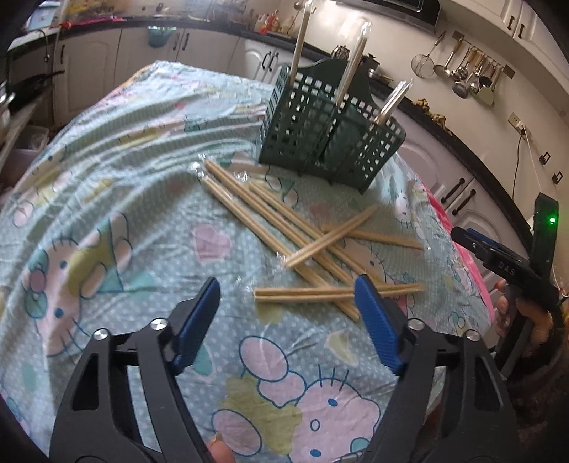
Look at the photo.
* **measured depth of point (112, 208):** 137 mm.
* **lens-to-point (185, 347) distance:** 64 mm.
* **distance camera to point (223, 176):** 211 mm.
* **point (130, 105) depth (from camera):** 249 mm.
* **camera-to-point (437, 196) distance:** 652 mm.
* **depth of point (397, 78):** 998 mm.
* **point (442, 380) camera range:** 145 mm.
